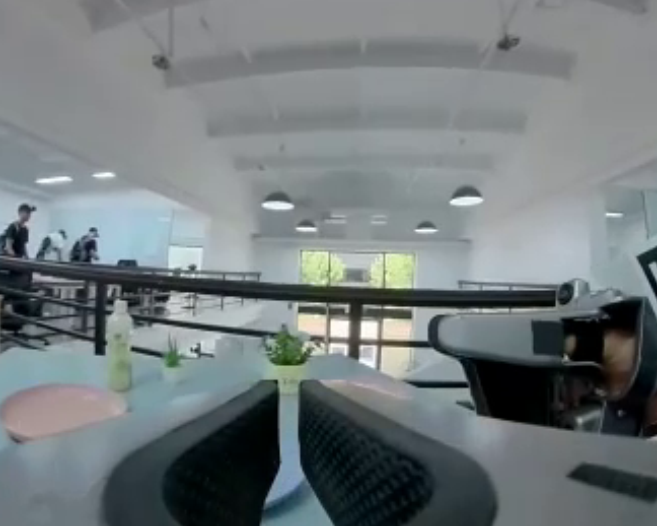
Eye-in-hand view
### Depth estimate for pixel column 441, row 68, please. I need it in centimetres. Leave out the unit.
324.0

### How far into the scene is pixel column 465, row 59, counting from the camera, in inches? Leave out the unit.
124.0

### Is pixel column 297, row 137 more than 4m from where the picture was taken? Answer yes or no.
yes

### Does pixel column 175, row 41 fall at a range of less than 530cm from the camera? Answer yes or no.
yes

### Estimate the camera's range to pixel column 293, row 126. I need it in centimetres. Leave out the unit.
465.1

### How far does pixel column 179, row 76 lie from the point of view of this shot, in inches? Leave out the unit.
132.2

